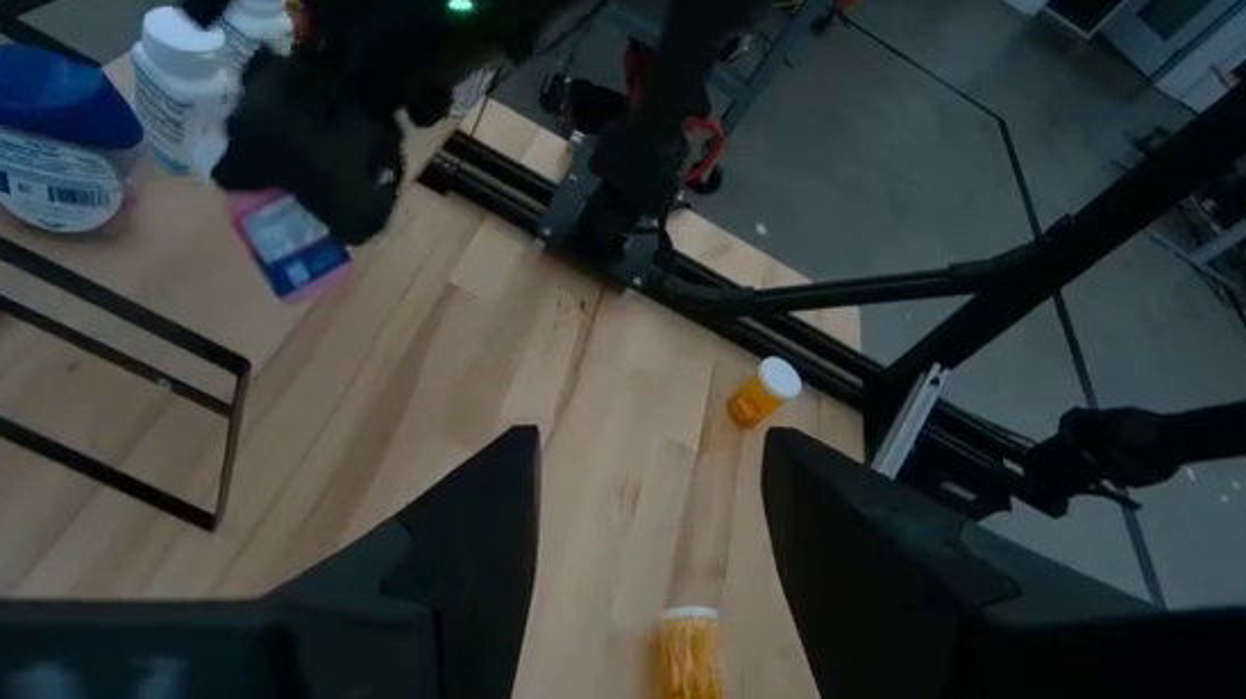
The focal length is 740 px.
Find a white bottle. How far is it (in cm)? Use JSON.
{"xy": [184, 80], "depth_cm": 39.9}
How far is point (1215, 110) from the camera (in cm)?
54.5
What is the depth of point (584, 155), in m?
0.860
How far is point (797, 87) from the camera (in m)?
3.772
